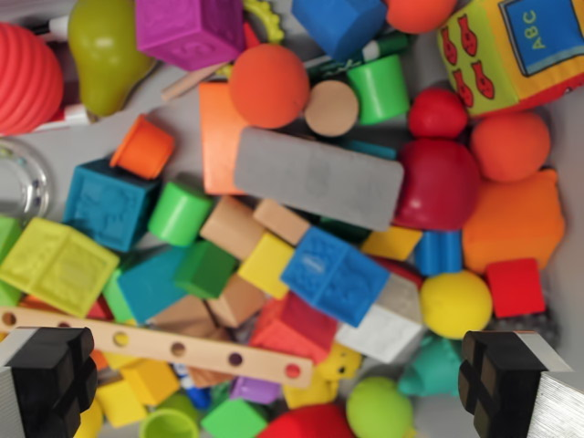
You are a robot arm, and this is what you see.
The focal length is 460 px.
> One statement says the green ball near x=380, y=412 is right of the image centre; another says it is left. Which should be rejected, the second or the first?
the second
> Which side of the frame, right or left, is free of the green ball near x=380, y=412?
left
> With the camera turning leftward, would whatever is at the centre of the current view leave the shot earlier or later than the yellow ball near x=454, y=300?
later
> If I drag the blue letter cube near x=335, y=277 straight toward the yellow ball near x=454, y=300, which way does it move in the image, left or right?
right
